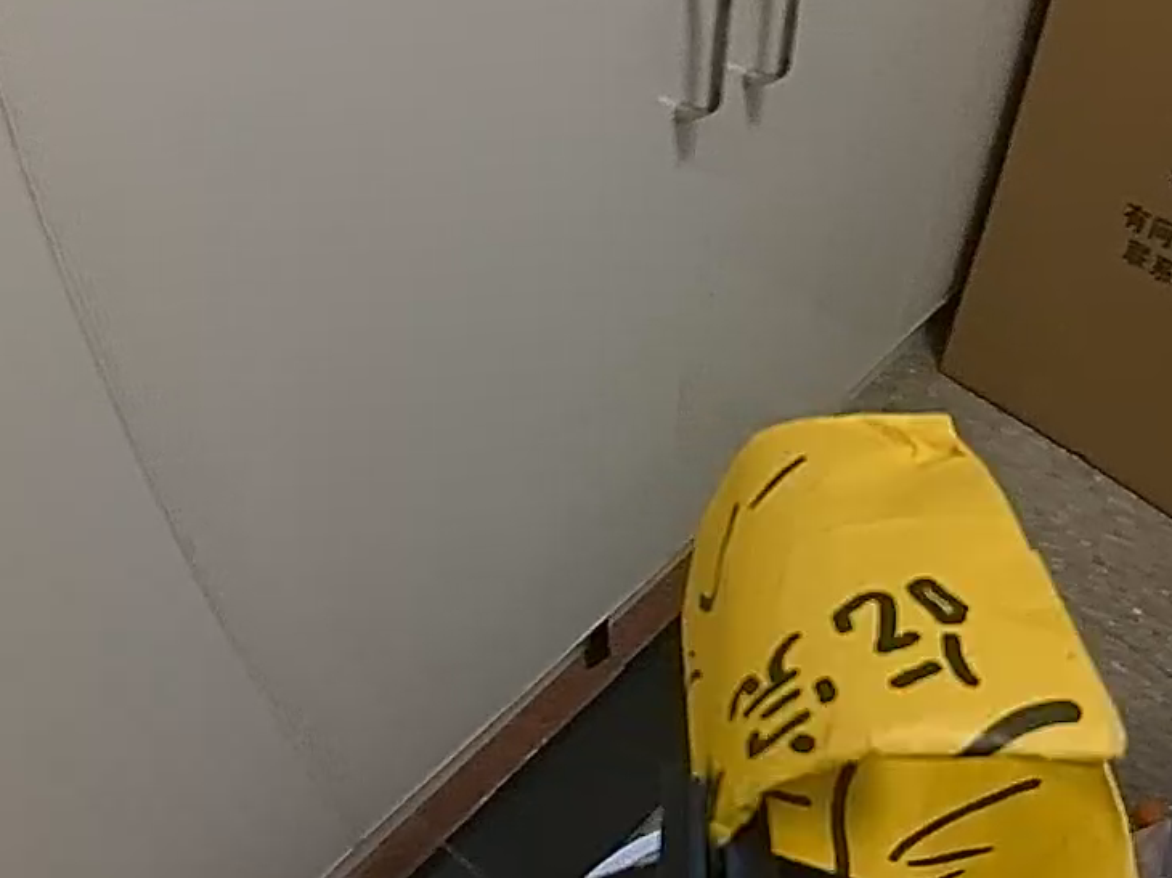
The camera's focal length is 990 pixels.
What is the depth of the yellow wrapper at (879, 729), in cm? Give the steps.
Physical size ≈ 4.9 cm
Edge pixels: (694, 757), (1109, 695)
Size in pixels = √((1109 − 694)² + (757 − 695)²) = 420 px
Distance = focal length × physical size / size in pixels = 990 × 4.9 / 420 = 11.6 cm
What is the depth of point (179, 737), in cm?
46.8
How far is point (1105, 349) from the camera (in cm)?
102.1
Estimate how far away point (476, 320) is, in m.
0.491
